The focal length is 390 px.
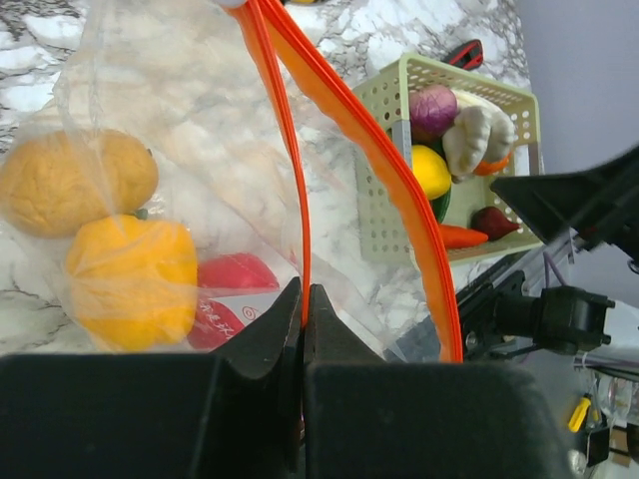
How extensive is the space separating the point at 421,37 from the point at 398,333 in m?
0.385

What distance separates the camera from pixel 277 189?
372mm

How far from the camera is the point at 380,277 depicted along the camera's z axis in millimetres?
461

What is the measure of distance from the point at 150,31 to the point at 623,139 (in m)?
0.742

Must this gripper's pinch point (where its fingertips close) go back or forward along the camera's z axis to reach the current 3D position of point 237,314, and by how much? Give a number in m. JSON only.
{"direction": "forward", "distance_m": 0.119}

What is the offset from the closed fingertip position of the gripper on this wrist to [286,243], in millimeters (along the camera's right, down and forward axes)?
(-28, -19, 224)

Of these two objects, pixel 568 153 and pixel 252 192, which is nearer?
pixel 252 192

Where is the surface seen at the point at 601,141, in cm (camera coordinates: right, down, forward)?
(49.4, -18.3, 68.4)

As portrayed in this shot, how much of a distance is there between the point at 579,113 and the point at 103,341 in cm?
80.5

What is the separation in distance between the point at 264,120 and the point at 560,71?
611 millimetres

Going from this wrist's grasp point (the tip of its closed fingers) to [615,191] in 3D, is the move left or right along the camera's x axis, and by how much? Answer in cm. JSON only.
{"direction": "right", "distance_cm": 23.4}

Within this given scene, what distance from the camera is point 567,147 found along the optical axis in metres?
0.725

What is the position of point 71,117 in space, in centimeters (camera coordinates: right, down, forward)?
(-16.6, -8.4, 25.6)

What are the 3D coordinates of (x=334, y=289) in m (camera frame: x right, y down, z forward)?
(0.014, 0.049, 0.417)

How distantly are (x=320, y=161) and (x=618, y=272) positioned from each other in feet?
2.238

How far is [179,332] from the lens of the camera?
24.4 cm

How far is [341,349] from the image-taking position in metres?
0.084

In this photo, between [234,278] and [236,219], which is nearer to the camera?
[234,278]

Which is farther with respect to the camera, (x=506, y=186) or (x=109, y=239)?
(x=506, y=186)

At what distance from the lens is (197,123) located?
0.325m

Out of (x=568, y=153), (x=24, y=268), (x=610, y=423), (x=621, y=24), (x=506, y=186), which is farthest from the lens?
(x=610, y=423)

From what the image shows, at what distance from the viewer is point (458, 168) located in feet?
1.428

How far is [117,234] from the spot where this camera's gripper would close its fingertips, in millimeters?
140

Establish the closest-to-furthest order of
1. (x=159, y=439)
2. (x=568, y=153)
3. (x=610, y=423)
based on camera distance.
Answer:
(x=159, y=439) → (x=568, y=153) → (x=610, y=423)

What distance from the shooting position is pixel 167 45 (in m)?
0.310

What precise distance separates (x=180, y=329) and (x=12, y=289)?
0.114 meters

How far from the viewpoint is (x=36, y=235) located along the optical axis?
9.26 inches
